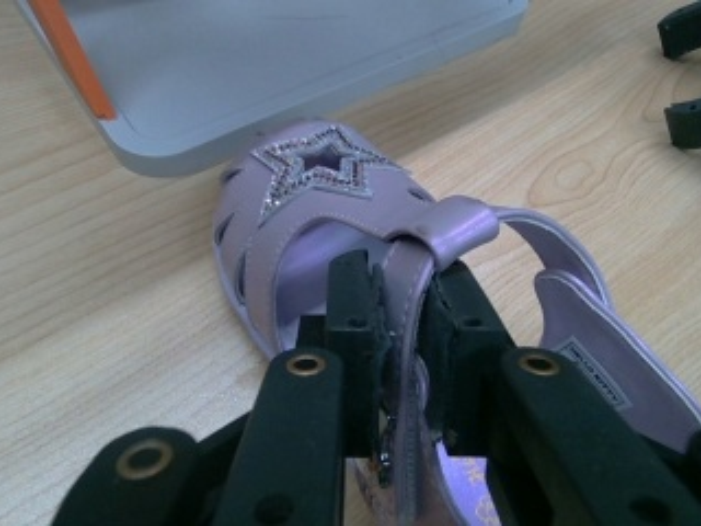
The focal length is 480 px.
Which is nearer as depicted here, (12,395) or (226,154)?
(12,395)

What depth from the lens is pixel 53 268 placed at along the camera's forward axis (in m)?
0.162

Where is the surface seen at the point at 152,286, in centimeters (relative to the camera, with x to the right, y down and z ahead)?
(-6.9, 0.8, 16.4)

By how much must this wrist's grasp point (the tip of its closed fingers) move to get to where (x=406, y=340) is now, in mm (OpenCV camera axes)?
(2, 6, -28)

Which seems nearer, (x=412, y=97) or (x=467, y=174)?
(x=467, y=174)

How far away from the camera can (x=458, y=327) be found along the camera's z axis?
7.6 cm

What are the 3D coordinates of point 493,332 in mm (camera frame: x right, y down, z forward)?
(23, 11, 76)

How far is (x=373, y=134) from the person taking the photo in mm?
215

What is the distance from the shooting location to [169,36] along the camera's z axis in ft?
0.719

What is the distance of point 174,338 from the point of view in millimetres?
155

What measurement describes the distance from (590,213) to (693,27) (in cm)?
15.0

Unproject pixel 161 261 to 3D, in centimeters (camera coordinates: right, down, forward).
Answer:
(-6.8, 0.0, 16.9)

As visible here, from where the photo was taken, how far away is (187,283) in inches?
6.54

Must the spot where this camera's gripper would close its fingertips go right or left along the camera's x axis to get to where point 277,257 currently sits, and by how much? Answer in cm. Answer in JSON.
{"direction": "left", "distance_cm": 2.7}

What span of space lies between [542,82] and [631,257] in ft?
0.357

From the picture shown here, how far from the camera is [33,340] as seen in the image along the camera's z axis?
14.9 cm

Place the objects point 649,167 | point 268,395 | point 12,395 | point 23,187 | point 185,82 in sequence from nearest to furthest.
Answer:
1. point 268,395
2. point 12,395
3. point 23,187
4. point 185,82
5. point 649,167

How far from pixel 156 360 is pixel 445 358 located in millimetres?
107

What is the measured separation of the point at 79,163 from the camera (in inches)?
7.35

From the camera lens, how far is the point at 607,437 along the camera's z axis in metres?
0.055

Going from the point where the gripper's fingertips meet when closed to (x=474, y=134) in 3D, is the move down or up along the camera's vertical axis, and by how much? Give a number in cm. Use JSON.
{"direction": "up", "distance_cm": 6.8}

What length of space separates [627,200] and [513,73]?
3.55 inches

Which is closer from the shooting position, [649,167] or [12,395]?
[12,395]

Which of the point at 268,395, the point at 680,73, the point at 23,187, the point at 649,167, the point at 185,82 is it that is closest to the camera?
the point at 268,395

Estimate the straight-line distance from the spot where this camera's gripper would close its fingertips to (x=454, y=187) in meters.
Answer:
0.106

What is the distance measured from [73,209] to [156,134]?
0.138 ft

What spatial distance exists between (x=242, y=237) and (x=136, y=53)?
0.128 metres
